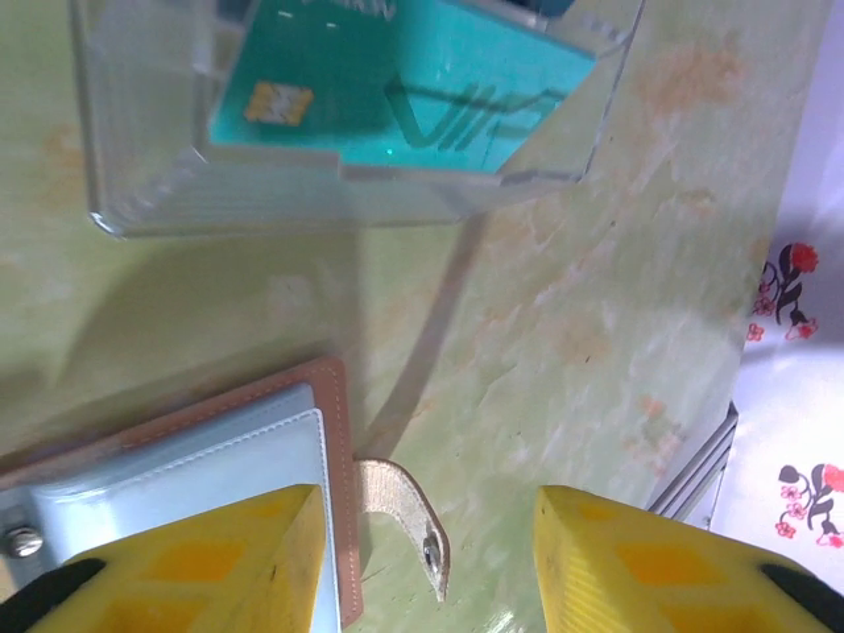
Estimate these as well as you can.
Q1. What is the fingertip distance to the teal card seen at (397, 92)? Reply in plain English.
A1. Around 74 millimeters, I'd say.

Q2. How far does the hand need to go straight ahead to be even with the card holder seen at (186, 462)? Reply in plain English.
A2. About 15 millimeters.

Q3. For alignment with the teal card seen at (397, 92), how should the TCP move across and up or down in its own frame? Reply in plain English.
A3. The gripper should go 7 millimeters to the left and 61 millimeters up.

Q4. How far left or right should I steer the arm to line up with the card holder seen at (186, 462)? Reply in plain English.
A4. It comes to 54 millimeters to the left.

